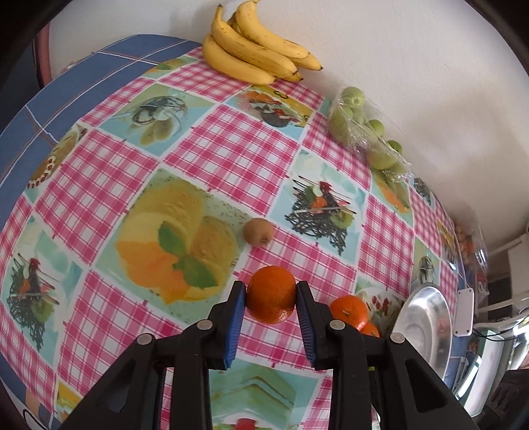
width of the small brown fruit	2.5 centimetres
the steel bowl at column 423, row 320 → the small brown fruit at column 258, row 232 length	31.3 centimetres
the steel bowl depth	24.1 centimetres
